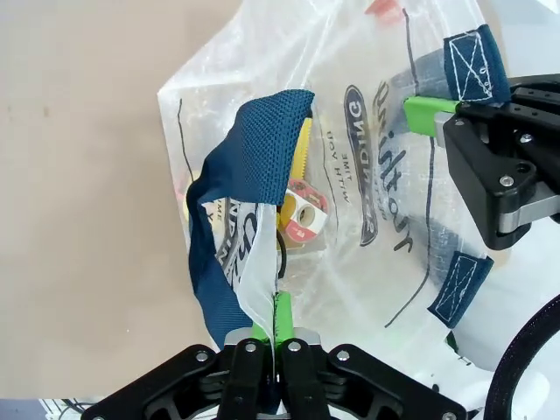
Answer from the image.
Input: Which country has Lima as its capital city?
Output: Peru
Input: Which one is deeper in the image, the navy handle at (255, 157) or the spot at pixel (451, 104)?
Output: spot at pixel (451, 104)
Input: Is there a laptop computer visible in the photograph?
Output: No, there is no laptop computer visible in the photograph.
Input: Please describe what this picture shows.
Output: The picture shows black robotic grippers with green fingertips holding a translucent bag with navy blue straps and printed lettering, with several small items visible inside, beside a beige surface.
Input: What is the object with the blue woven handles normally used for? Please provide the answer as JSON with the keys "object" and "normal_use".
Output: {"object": "tote bag", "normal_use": "carrying and storing items"}
